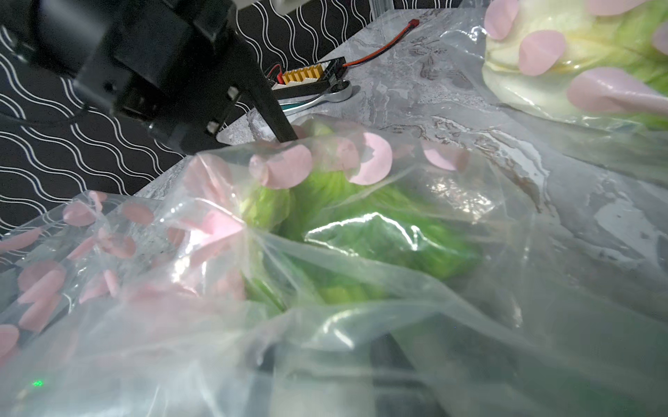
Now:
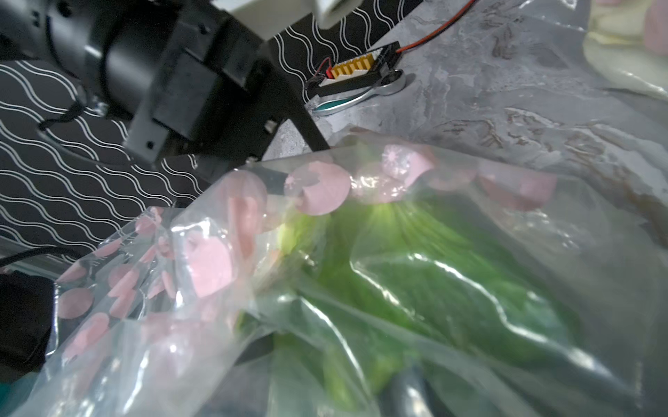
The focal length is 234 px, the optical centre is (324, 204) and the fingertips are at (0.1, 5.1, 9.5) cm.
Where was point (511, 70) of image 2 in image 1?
[434, 88]
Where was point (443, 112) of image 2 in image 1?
[385, 118]
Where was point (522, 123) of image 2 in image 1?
[445, 128]
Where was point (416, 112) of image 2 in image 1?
[362, 117]
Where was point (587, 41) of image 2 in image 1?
[485, 68]
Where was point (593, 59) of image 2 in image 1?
[489, 82]
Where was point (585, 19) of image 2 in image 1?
[483, 51]
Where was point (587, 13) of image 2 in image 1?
[484, 47]
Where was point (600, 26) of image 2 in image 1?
[492, 57]
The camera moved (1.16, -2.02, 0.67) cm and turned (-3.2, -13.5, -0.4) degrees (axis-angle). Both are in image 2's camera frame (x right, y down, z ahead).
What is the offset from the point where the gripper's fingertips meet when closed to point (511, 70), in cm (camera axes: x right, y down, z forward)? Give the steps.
Same point in image 1: (434, 88)
Lens distortion: small, but non-square pixels can throw off triangulation
Depth by eye ≈ 21.3 cm
Right of the camera ≈ 17.1 cm
Down from the camera ≈ -11.4 cm
Offset = (right, down, depth) − fingertips = (17.1, -11.4, 21.3) − (0.1, 5.1, 9.5) = (17.0, -16.5, 11.8) cm
Would the fingertips close on that exact spot? no
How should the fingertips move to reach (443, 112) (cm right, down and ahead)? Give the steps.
Same point in image 1: (385, 118)
Lens distortion: small, but non-square pixels can throw off triangulation
Depth by eye ≈ 23.1 cm
Right of the camera ≈ 11.8 cm
Down from the camera ≈ -8.5 cm
Offset = (right, down, depth) − fingertips = (11.8, -8.5, 23.1) − (0.1, 5.1, 9.5) = (11.7, -13.6, 13.6) cm
Would the fingertips close on that exact spot? no
